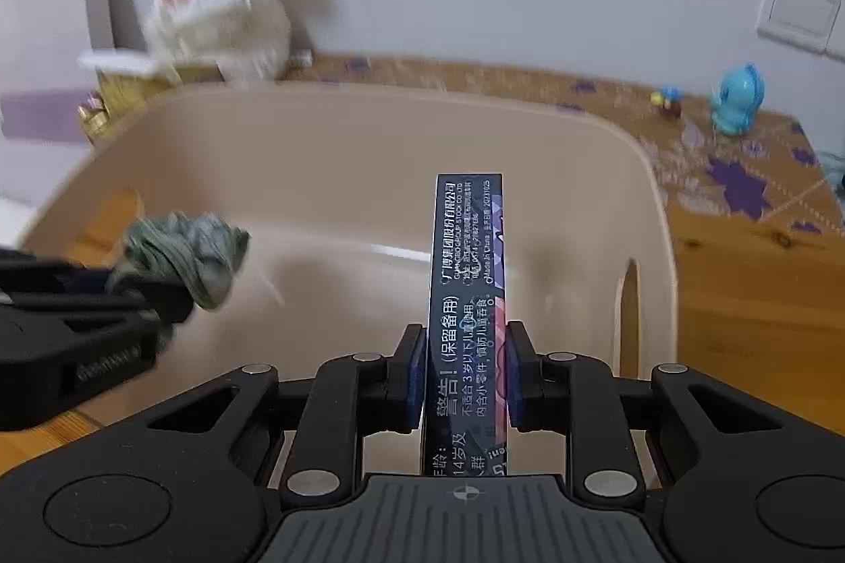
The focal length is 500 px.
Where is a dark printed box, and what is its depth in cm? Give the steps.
Position in the image: (466, 287)
Endpoints: (428, 324), (505, 326)
Apparent size = √((505 - 428)² + (326 - 324)²) = 77 px
Physical size ≈ 2.0 cm
Distance = focal length · physical size / apparent size = 500 · 2.0 / 77 = 13.0 cm
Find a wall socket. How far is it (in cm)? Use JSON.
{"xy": [826, 14], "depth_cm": 40.5}
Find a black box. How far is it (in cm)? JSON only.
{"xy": [466, 332], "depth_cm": 12.8}
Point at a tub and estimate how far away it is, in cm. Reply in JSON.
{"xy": [347, 139], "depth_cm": 28.6}
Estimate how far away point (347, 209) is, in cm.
32.1
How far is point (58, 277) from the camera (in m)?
0.151
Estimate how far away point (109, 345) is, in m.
0.119
